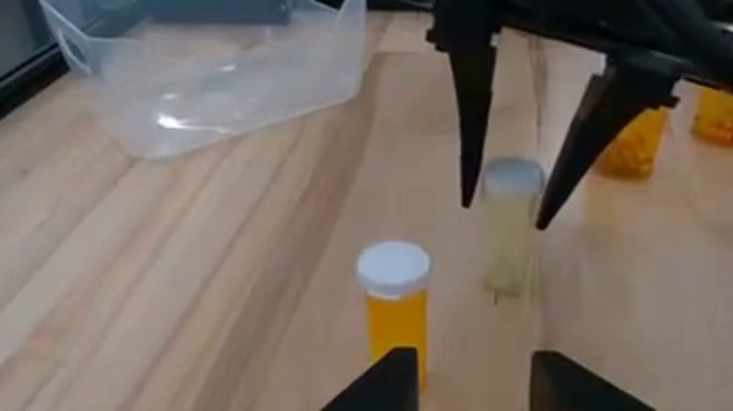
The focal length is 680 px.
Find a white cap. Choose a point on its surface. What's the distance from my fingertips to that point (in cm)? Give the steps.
Where the fingertips would meet: pixel (486, 390), depth: about 11.0 cm
White cap: pixel (392, 261), depth: about 25.3 cm
Ahead = object depth - fingertip depth = 25.3 - 11.0 = 14.3 cm
Right of the fingertips: about -2.2 cm
Down from the fingertips: about -2.3 cm
Distance = sqrt(ahead^2 + right^2 + down^2) = sqrt(14.3^2 + (-2.2)^2 + (-2.3)^2) = 14.6 cm
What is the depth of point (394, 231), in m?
0.379
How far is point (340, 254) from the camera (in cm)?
36.1
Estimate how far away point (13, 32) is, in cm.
320.9
